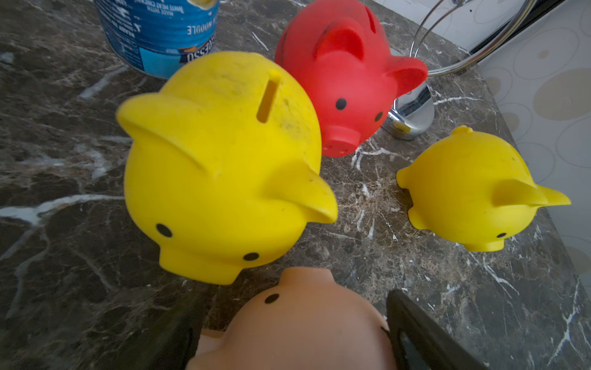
**Question:** Is the blue-labelled tin can less than 300 mm away from the gripper tips or not? (yes/no)
**Answer:** Yes.

**Question:** From the tips of the fingers, how far forward along the approach axis is the yellow piggy bank? (Unit: millimeters)
**Answer:** Approximately 8 mm.

**Question:** am I lined up on the yellow piggy bank to within 40 mm
(yes/no)
**Answer:** No.

